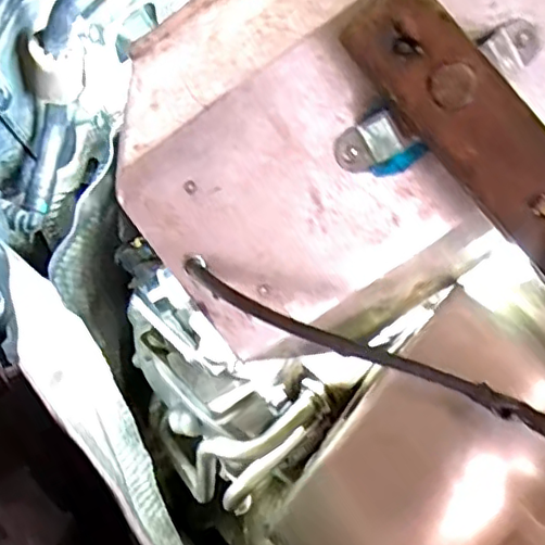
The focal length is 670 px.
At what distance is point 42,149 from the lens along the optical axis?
389mm

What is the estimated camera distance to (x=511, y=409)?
239 millimetres

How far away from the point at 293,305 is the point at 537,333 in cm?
12.3

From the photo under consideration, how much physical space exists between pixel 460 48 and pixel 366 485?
0.17 m

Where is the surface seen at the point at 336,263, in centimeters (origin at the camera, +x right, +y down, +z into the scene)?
(2.5, -0.3, 26.4)

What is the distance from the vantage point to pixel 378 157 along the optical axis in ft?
0.83

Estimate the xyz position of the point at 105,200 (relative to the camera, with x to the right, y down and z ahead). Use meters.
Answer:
(-0.115, -0.049, 0.453)

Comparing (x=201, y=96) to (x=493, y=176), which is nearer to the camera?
(x=493, y=176)

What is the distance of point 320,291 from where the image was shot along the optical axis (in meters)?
0.27

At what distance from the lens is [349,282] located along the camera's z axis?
0.876ft

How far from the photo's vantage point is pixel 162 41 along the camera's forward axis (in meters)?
0.27

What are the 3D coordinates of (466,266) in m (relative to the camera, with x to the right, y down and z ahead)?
(0.086, -0.002, 0.301)

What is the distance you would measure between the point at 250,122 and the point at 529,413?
14.4 cm

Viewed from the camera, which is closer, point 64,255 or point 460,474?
point 460,474

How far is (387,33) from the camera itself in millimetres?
222

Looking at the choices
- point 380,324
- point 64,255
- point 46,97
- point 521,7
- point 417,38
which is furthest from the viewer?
point 64,255

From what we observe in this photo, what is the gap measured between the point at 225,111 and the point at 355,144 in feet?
0.17

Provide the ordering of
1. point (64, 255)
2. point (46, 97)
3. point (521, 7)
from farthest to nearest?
point (64, 255)
point (46, 97)
point (521, 7)

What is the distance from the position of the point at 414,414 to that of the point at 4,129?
265 mm

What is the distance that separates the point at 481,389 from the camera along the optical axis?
0.24m

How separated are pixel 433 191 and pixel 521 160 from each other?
44 mm

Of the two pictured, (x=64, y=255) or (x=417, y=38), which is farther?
(x=64, y=255)

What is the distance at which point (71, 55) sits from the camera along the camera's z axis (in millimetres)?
341
